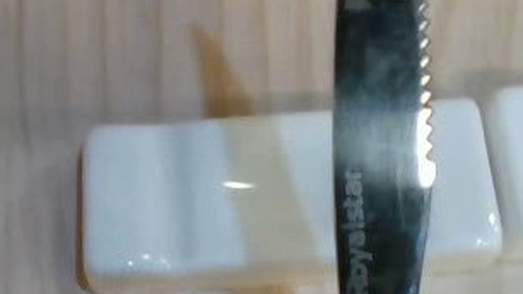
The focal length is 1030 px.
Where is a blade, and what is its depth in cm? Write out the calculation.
Position in the image: (385, 170)
Endpoints: (336, 104), (428, 102)
Apparent size = √((428 − 336)² + (104 − 102)²) = 92 px
Real size ≈ 1.4 cm
Depth = focal length × real size ÷ apparent size = 1030 × 1.4 ÷ 92 = 15.7 cm
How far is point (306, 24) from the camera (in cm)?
30.9
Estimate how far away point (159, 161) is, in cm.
28.1
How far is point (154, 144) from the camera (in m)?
0.28
